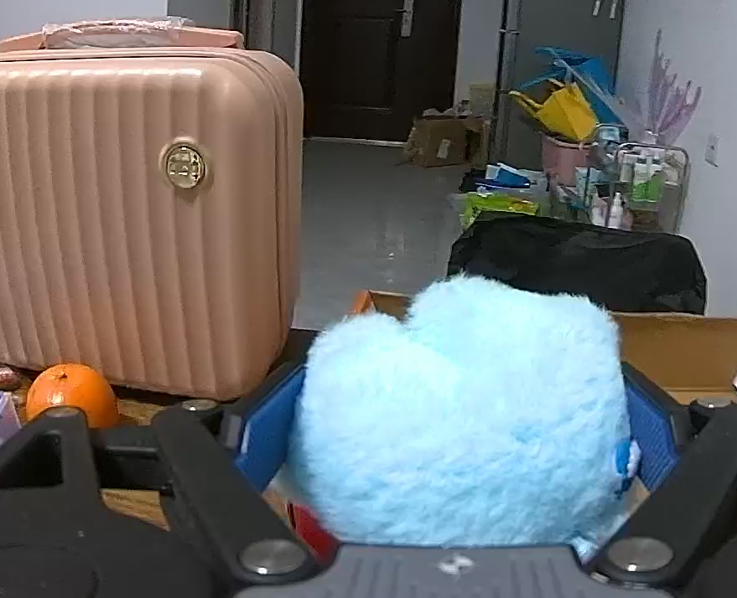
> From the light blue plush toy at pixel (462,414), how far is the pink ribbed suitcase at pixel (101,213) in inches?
12.9
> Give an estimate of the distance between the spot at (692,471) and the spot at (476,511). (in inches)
1.8
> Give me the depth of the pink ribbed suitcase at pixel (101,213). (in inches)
14.7
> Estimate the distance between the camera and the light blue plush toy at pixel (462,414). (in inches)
4.6
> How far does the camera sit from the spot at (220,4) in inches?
115.5
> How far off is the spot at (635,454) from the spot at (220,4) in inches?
130.5
